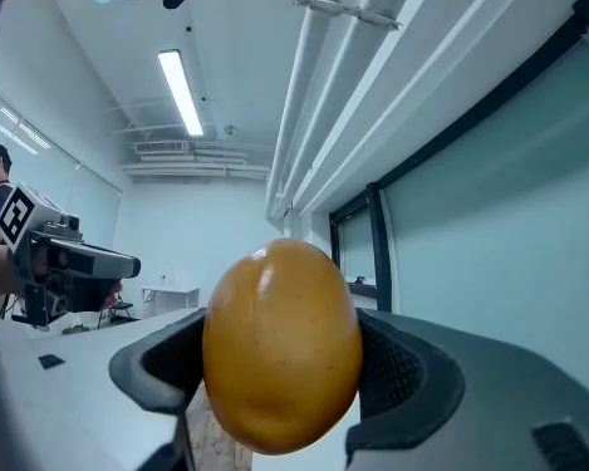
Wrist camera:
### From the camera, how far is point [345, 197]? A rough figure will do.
about 2.0 m

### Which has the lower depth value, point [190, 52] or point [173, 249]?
point [190, 52]

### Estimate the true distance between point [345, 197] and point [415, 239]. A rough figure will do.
about 0.9 m

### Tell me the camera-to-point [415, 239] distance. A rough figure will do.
about 1.2 m

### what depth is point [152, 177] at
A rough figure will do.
about 3.2 m

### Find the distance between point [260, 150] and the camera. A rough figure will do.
about 3.2 m

